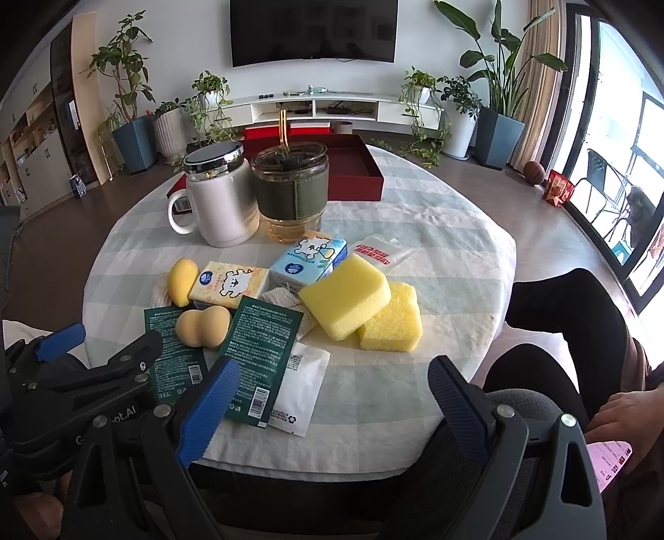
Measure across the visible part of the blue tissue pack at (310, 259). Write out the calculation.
Physical size ≈ 8.9 cm
Endpoints: (272, 284), (343, 239)
Size in pixels = √((343 − 272)² + (284 − 239)²) = 84 px
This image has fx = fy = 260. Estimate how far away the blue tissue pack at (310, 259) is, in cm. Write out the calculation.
Distance from the camera = focal length × physical size ÷ size in pixels = 260 × 8.9 ÷ 84 = 27.5 cm
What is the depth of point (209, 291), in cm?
22.9
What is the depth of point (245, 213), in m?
0.286
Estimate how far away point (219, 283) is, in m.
0.235
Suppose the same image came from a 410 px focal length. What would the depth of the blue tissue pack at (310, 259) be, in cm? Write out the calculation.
Distance from the camera = focal length × physical size ÷ size in pixels = 410 × 8.9 ÷ 84 = 43.4 cm
